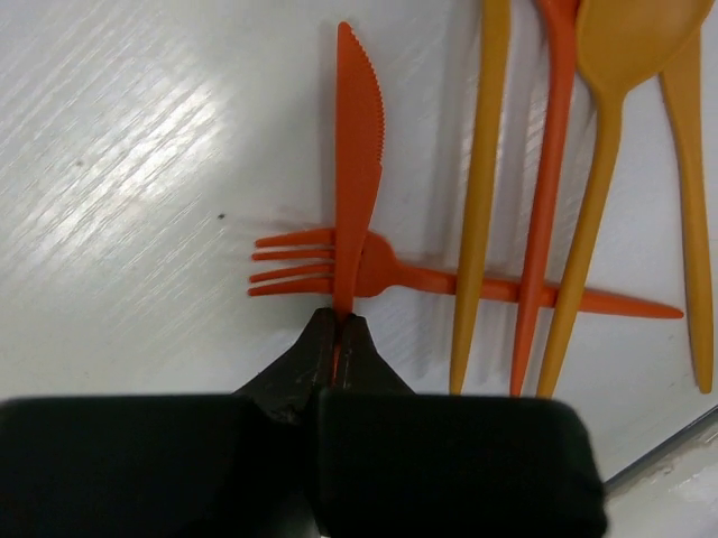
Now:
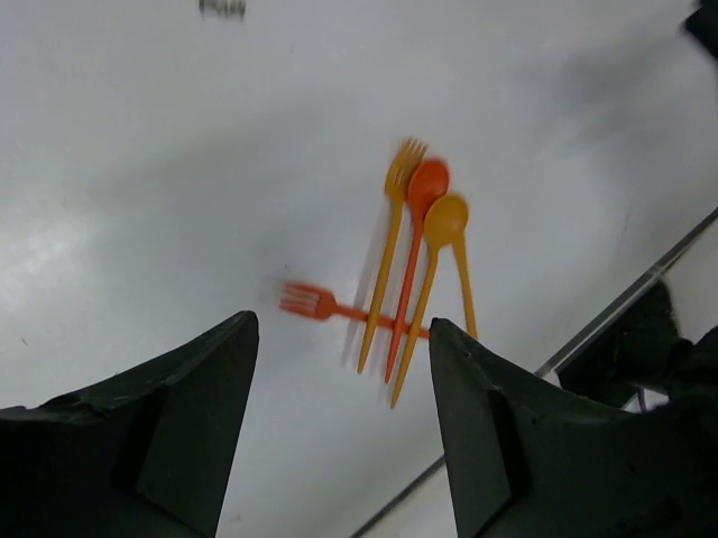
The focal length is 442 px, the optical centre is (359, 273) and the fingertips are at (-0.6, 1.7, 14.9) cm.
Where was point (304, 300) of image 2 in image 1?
[306, 264]
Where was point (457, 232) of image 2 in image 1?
[677, 37]
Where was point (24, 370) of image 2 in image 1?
out of view
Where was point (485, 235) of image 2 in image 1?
out of view
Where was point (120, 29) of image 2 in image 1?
out of view
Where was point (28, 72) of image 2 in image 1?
out of view
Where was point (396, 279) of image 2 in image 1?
[514, 190]
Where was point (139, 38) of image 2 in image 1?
out of view
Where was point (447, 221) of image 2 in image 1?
[644, 11]
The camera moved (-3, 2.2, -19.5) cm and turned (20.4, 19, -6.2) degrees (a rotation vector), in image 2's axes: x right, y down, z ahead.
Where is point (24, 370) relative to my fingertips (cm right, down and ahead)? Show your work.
In image 1: out of view, so can't triangulate
Estimated depth: about 23.8 cm
Right of the camera: about -18.3 cm
Down from the camera: about 5.3 cm
Offset = (right, down, depth) - fingertips = (-18.3, 5.3, 23.8) - (-0.6, 1.7, 14.9) = (-17.7, 3.6, 8.9) cm
Between the fingers? no
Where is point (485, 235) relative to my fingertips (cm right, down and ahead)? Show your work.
In image 1: out of view, so can't triangulate
Estimated depth: about 38.5 cm
Right of the camera = (x - centre x) * depth / focal length = (485 - 359) * 38.5 / 442 = 11.0 cm
Down from the camera = (y - centre y) * depth / focal length = (235 - 273) * 38.5 / 442 = -3.3 cm
Offset = (right, down, depth) - fingertips = (11.0, -3.3, 38.5) - (-0.6, 1.7, 14.9) = (11.6, -5.0, 23.6) cm
Between the fingers? no
